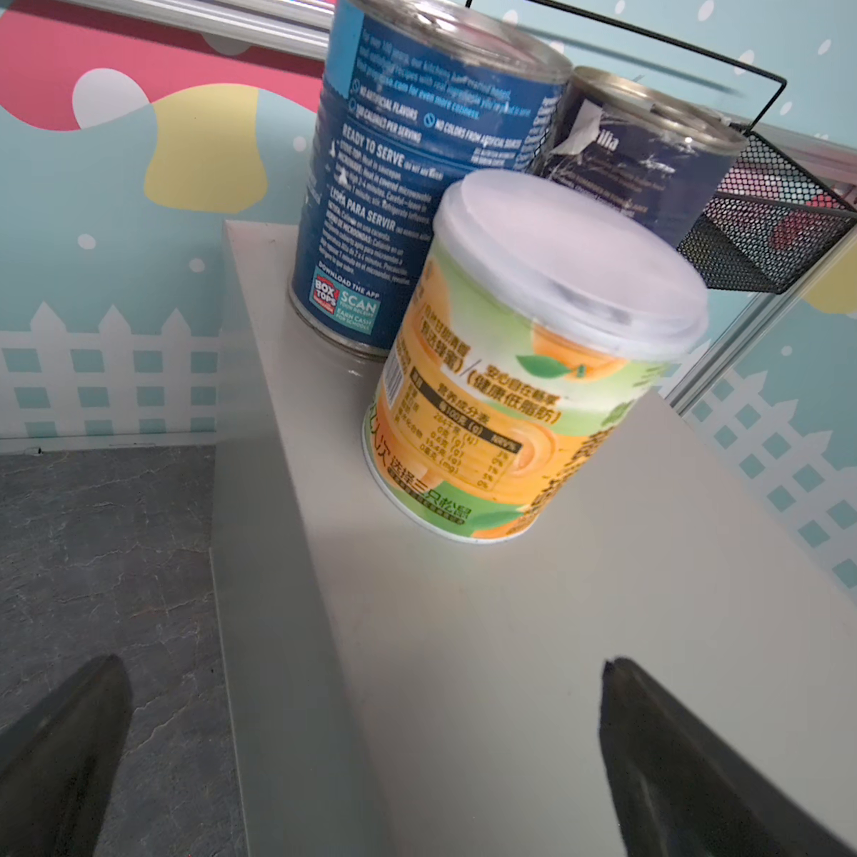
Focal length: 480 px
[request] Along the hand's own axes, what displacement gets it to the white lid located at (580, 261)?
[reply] Right by 0.055 m, up by 0.066 m, forward by 0.057 m.
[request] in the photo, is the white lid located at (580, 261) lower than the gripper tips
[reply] No.
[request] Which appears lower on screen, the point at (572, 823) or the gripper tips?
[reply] The point at (572, 823).
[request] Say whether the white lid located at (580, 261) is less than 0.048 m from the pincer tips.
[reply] No.
